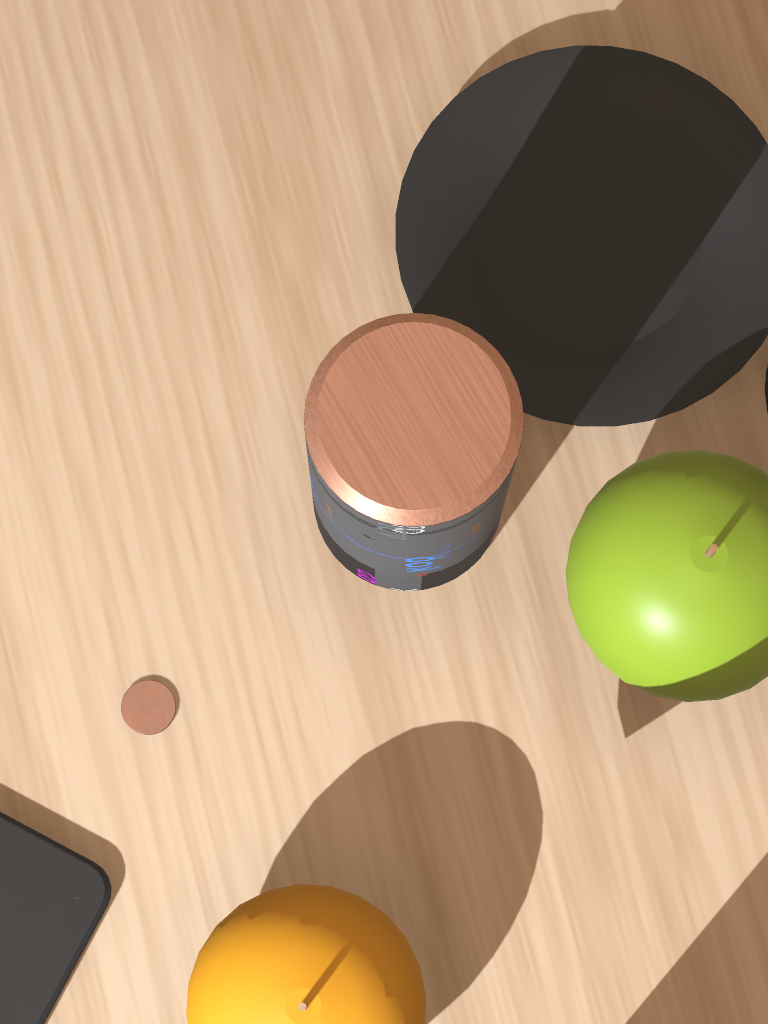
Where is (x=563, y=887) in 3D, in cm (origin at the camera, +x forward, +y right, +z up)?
(76.8, 6.1, -12.7)

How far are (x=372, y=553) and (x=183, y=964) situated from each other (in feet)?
0.514

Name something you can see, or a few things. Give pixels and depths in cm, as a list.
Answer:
- plate (593, 231): 81.1 cm
- can (411, 449): 67.3 cm

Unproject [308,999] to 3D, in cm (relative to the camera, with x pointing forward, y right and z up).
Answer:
(69.1, -2.3, -14.9)

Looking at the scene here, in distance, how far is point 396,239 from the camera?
0.799 metres

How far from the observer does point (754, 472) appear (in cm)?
73.5

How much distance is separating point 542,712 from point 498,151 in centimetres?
20.2

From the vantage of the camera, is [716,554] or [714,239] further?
[714,239]

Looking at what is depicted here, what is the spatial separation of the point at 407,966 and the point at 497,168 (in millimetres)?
287

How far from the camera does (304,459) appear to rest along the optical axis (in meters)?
0.798

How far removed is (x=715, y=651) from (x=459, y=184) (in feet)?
0.659

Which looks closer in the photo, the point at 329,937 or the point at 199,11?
the point at 329,937

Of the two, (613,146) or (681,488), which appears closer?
(681,488)

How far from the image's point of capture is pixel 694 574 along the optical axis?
712mm

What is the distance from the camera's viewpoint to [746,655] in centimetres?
72.0

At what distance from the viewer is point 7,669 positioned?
0.782 meters

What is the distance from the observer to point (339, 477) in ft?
2.203

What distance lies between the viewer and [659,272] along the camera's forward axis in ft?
2.651
